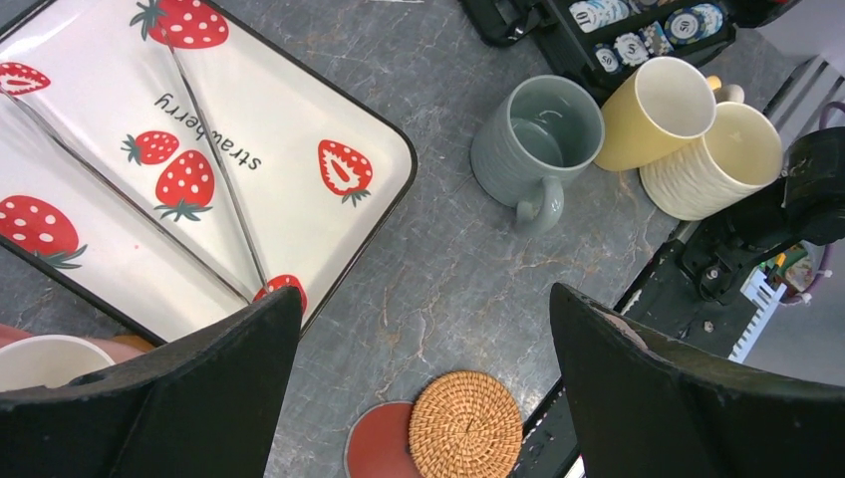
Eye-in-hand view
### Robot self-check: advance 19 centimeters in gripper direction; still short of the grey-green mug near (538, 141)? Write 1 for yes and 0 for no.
1

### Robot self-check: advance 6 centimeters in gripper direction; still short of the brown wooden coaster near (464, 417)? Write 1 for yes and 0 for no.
0

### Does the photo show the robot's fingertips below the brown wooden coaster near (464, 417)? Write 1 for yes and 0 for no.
0.

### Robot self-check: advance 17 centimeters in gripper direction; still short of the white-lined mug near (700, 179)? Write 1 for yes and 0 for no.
1

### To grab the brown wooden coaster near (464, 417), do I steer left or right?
Right.

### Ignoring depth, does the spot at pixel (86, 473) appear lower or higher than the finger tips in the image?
Lower.

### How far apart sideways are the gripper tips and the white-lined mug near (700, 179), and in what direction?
Right: 10.2 inches.

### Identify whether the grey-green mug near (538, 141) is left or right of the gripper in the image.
Right.

